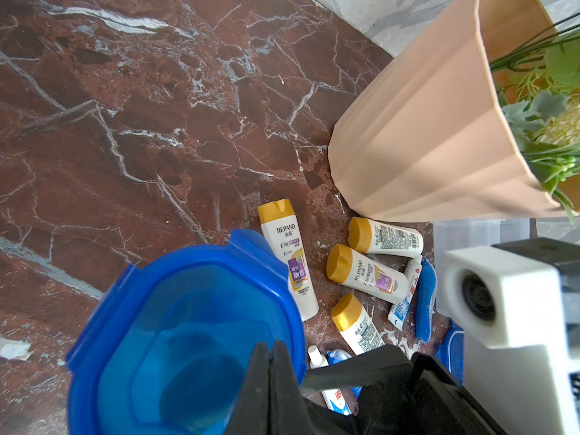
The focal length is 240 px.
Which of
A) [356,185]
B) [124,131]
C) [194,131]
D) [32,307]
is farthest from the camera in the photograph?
[356,185]

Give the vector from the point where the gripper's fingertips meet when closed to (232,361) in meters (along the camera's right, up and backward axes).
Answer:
(-0.017, -0.008, -0.009)

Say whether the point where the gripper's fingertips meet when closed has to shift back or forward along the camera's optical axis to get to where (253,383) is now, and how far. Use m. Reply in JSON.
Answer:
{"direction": "back", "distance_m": 0.023}

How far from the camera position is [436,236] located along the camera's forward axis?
0.42m

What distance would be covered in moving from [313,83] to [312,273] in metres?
0.24

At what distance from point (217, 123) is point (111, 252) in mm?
159

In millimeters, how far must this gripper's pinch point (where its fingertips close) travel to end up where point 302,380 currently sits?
42

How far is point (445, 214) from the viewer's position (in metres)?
0.25

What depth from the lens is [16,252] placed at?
164mm

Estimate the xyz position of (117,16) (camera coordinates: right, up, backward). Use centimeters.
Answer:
(-17.1, 18.6, -22.5)

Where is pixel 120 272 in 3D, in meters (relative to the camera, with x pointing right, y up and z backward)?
(-0.145, -0.044, -0.196)

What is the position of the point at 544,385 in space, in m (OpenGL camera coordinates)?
(0.092, -0.057, -0.097)

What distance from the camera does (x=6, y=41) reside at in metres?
0.18

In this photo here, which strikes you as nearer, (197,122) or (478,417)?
(478,417)

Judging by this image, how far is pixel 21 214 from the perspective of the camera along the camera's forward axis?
168 mm

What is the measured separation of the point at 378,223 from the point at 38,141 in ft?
1.18

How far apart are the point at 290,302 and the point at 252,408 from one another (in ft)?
0.17

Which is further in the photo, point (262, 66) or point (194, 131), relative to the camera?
point (262, 66)

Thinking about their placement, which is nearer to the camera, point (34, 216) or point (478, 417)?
point (478, 417)

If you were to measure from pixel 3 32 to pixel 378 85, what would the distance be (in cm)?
33.2

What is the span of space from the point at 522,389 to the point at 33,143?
0.33 metres

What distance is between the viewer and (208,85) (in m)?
0.26

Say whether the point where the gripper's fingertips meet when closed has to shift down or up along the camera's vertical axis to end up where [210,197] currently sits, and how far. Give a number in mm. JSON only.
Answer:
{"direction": "up", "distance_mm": 70}

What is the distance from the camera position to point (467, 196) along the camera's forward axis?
0.21 metres

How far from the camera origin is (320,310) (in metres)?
0.29

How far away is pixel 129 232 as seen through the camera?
0.667 ft

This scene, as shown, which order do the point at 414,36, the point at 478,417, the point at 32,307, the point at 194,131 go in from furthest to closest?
the point at 414,36 > the point at 194,131 > the point at 32,307 > the point at 478,417
